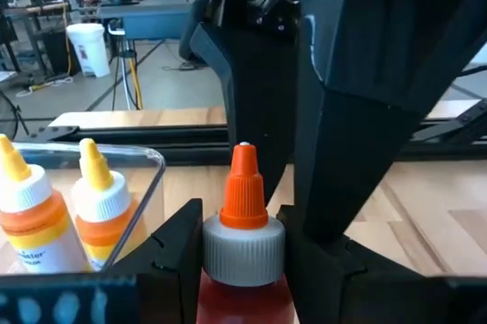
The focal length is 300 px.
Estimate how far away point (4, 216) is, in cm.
16.1
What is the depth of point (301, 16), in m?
0.063
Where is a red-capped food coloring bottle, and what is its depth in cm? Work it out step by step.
Pixel: (244, 295)
Edges: (203, 233), (284, 233)
Apparent size = 284 - 203 = 81 px
True size ~ 2.3 cm
Depth = focal length * true size / apparent size = 300 * 2.3 / 81 = 8.5 cm
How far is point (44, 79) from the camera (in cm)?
367.5
